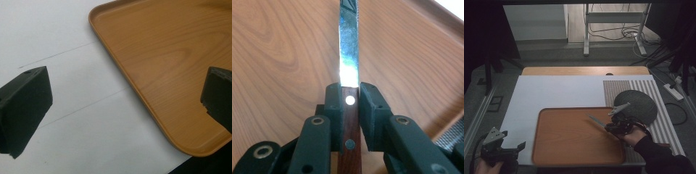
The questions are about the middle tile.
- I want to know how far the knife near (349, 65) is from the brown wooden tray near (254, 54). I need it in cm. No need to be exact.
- 12 centimetres.
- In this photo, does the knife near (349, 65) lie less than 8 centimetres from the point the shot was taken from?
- Nope.
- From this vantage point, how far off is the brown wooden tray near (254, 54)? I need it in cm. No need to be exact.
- 16 centimetres.
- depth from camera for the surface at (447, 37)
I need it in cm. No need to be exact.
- 16 centimetres.
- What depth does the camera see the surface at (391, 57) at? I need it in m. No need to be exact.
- 0.15 metres.
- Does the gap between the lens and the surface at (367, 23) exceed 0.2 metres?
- Nope.
